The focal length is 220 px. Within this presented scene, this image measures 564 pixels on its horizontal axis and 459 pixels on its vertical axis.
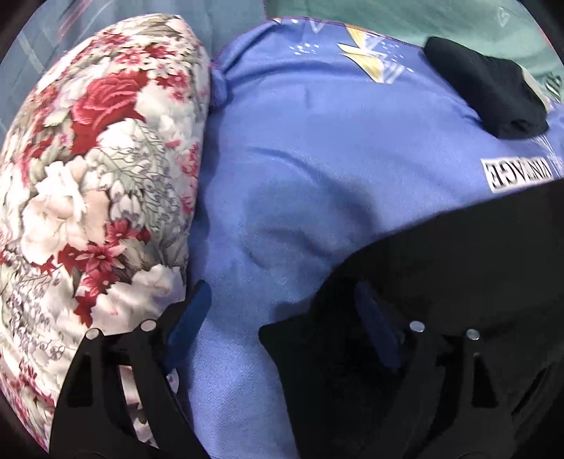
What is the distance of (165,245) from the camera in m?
0.126

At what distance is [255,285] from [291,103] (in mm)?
180

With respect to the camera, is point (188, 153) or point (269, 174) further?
point (269, 174)

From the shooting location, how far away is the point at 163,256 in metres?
0.122

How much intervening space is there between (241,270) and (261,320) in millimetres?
41

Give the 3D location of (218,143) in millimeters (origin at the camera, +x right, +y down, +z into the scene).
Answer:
(-68, -89, 218)

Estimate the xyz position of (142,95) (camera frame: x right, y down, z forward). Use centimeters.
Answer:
(-9.8, -9.2, 11.1)

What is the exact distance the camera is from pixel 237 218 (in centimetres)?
16.6

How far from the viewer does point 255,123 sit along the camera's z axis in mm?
207

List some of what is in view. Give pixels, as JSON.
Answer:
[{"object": "floral pillow", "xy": [95, 183]}]

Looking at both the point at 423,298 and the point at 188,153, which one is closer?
the point at 423,298

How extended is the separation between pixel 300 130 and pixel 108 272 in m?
0.186

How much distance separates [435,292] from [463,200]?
84 millimetres

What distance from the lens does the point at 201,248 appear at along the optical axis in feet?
0.607

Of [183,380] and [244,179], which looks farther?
[244,179]

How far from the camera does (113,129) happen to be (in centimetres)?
9.8

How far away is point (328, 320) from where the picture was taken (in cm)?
12.7

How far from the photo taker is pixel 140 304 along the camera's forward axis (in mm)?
97
